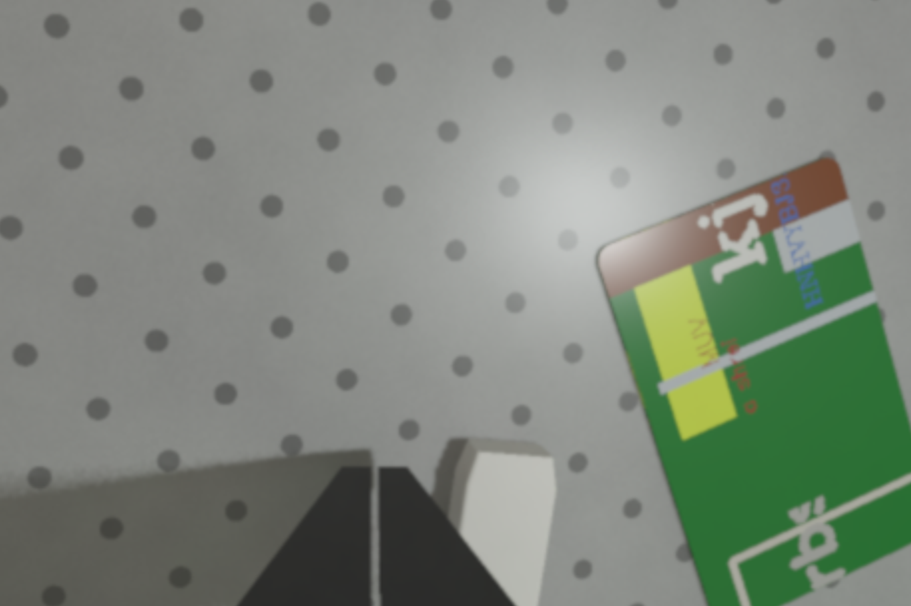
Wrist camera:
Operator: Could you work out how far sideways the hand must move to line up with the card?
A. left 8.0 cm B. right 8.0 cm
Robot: B.
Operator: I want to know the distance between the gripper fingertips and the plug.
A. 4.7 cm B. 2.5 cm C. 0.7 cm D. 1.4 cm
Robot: B.
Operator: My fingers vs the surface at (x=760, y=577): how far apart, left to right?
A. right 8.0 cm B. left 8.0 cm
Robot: A.
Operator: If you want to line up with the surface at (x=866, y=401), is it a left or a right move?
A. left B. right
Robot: B.
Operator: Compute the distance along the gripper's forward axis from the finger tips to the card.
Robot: 2.0 cm.
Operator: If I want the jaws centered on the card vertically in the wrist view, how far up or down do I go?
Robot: Up 0.9 cm.
